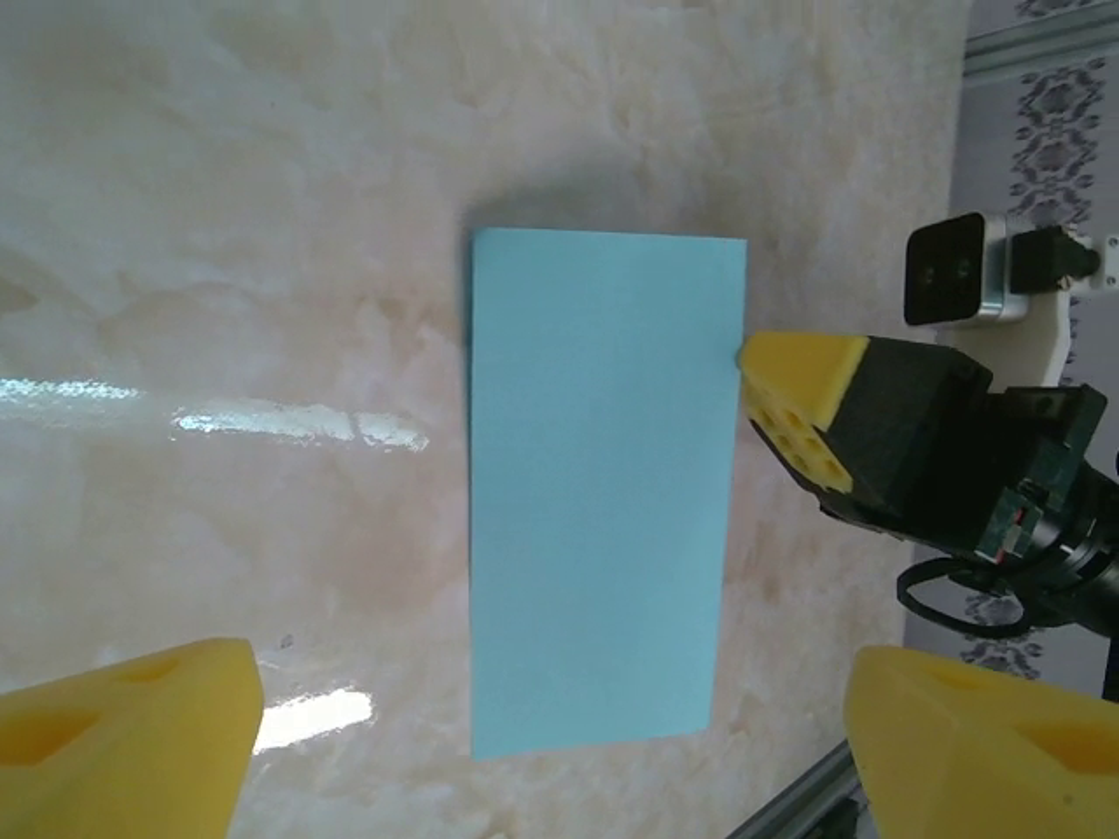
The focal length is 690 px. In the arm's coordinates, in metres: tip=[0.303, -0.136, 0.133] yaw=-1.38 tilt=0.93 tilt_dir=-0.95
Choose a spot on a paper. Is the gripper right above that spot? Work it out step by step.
Paper: pixel (607, 332)
Spot straight below the gripper: (183, 526)
Gap right in the picture ≈ 0.124 m
Gap up in the picture ≈ 0.049 m
Picture right, in the arm's axes = (cos(yaw), sin(yaw)) = (cos(-1.38), sin(-1.38)) = (0.190, -0.982)
Picture up, in the arm's axes = (-sin(yaw), cos(yaw)) = (0.982, 0.190)
Move = gap right · picture right + gap up · picture up = 0.124 · (0.190, -0.982) + 0.049 · (0.982, 0.190) = (0.072, -0.112) m
New position = tip + move = (0.303, -0.136) + (0.072, -0.112) = (0.375, -0.248) m
Distance to move = √(0.072² + (-0.112)²) = 0.133 m
Lined up (within 0.02 m)? 0.133 ≥ 0.02, so no
